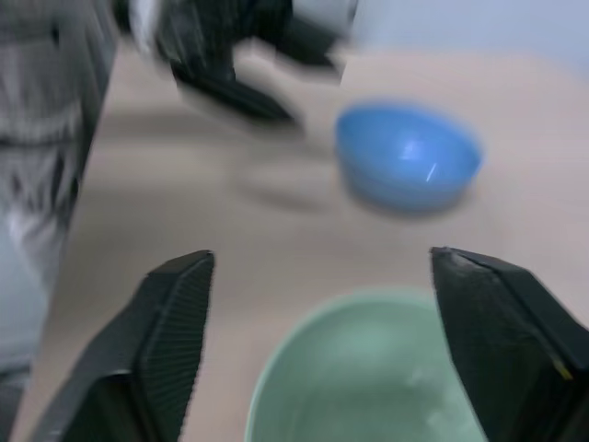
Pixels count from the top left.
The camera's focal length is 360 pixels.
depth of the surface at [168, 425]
approximately 0.064 m
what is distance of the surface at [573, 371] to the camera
approximately 0.056 m
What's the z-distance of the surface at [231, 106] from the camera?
approximately 0.209 m
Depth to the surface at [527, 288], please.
approximately 0.069 m
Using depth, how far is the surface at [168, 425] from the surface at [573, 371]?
approximately 0.068 m
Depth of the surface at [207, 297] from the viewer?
approximately 0.095 m
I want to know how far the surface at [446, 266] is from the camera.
approximately 0.094 m
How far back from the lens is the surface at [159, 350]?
approximately 0.063 m
